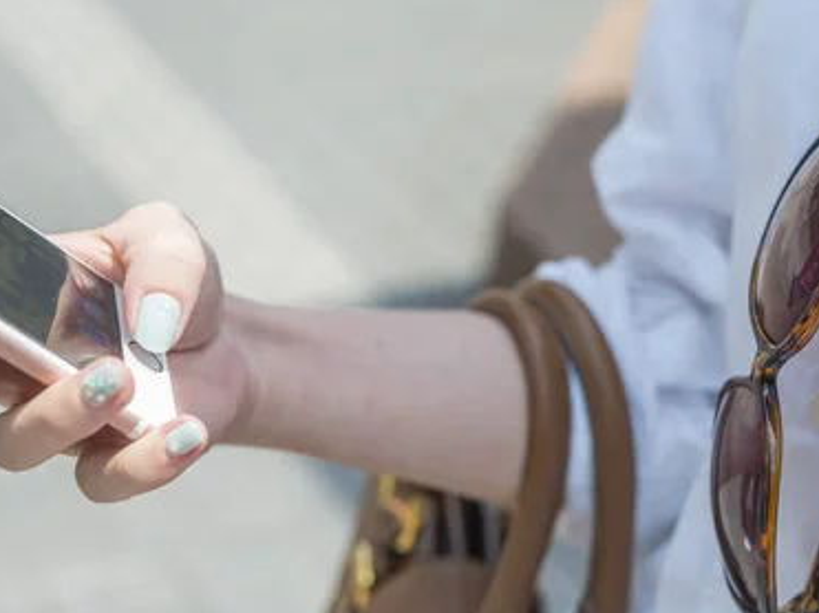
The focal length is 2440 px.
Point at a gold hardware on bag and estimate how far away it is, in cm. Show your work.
Pixel: (400, 514)
Endpoints: (385, 475), (413, 547)
Size in pixels = √((413 - 385)² + (547 - 475)²) = 77 px
Actual size ≈ 2.5 cm
Depth = focal length × actual size / size in pixels = 2440 × 2.5 / 77 = 79.2 cm
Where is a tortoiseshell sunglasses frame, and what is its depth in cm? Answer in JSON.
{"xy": [800, 340], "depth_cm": 59.3}
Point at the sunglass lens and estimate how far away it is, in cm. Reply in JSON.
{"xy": [745, 497], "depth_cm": 61.6}
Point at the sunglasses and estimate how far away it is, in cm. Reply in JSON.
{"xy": [786, 327], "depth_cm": 59.9}
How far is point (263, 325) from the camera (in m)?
0.664
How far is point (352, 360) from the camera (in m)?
0.690
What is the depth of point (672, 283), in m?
0.731
